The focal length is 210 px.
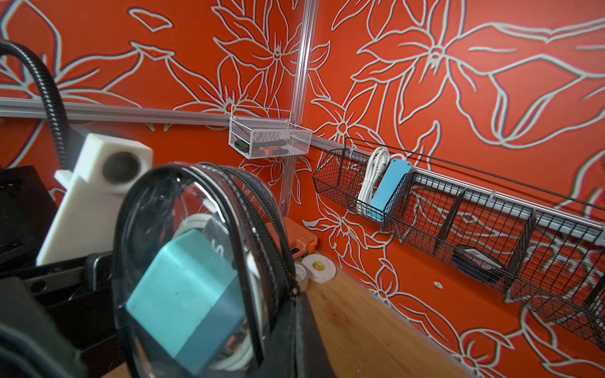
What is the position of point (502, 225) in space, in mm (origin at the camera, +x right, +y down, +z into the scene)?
(444, 82, 454)

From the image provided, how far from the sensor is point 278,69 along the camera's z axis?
0.760m

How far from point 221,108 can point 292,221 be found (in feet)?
1.636

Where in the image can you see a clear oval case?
[153,203]

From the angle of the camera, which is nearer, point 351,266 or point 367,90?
point 367,90

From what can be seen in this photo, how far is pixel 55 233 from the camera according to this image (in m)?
0.129

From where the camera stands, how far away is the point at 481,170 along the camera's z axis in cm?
47.4

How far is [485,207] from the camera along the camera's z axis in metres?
0.474

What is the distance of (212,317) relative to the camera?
98mm

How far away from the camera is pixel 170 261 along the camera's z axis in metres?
0.102

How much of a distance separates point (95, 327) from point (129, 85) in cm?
55.9

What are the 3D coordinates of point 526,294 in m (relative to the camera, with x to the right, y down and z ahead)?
(0.491, 0.220, 0.451)

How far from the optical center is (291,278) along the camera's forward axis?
97 mm

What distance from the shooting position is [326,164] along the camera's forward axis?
2.595 feet

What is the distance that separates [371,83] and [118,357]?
714mm

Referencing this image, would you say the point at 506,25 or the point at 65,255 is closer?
the point at 65,255

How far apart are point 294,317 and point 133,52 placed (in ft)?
2.136
